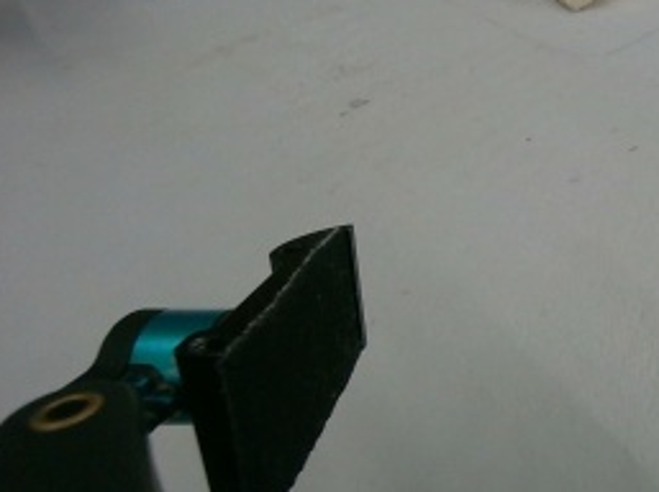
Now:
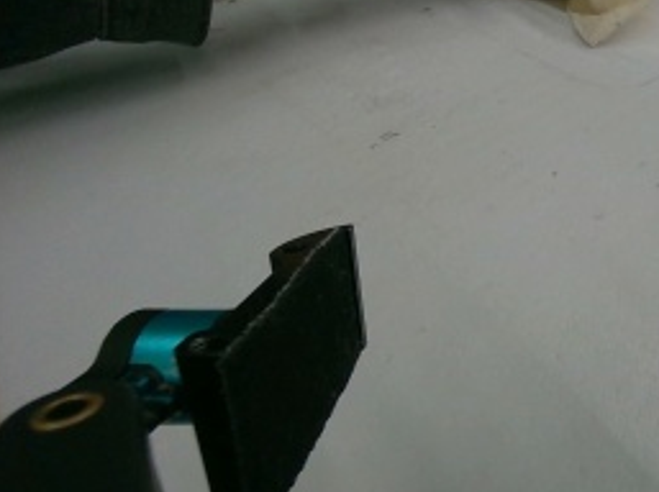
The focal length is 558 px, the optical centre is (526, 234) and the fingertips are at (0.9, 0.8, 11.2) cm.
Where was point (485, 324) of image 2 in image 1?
[469, 287]
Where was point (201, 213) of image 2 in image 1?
[166, 187]
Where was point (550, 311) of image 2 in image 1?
[532, 273]
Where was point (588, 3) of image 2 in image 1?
out of view
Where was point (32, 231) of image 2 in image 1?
out of view
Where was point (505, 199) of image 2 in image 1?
[481, 164]
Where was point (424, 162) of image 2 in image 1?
[396, 129]
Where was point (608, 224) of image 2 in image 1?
[585, 187]
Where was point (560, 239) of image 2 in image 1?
[538, 203]
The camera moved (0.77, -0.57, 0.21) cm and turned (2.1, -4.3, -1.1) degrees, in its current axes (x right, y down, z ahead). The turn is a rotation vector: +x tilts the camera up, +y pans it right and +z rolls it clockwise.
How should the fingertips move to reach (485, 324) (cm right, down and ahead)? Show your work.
In image 1: (469, 287)
Lens distortion: small
Without the rotation = (469, 287) rotated by (-2.1, 4.3, 1.1) degrees = (510, 307)
Shift in x = 510 - 485 = 25 px
Pixels from centre = 510 - 526 = -16 px
Depth = (focal length * move right - pixels from centre * move ahead) / shift = (558 * 0.77 - (-16) * 0.21) / 25 = (429.66 - (-3.36)) / 25 = 433.02 / 25 = 17.3 cm
Right of the camera = (x - centre x) * depth / focal length = (485 - 526) * 17.3 / 558 = -1.3 cm
Down from the camera = (y - centre y) * depth / focal length = (324 - 234) * 17.3 / 558 = 2.8 cm
From the fingertips = (right, down, depth) - fingertips = (-1.3, 2.8, 17.3) - (0.9, 0.8, 11.2) = (-2.2, 2.0, 6.1) cm
Is that point where the fingertips would close? no
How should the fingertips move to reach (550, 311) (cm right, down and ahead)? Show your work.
In image 1: (532, 273)
Lens distortion: small
Without the rotation = (532, 273) rotated by (-2.1, 4.3, 1.1) degrees = (573, 294)
Shift in x = 573 - 550 = 23 px
Pixels from centre = 573 - 526 = 47 px
Depth = (focal length * move right - pixels from centre * move ahead) / shift = (558 * 0.77 - 47 * 0.21) / 23 = (429.66 - 9.87) / 23 = 419.79 / 23 = 18.3 cm
Right of the camera = (x - centre x) * depth / focal length = (550 - 526) * 18.3 / 558 = 0.8 cm
Down from the camera = (y - centre y) * depth / focal length = (311 - 234) * 18.3 / 558 = 2.5 cm
From the fingertips = (right, down, depth) - fingertips = (0.8, 2.5, 18.3) - (0.9, 0.8, 11.2) = (-0.1, 1.7, 7.1) cm
Is that point where the fingertips would close? no
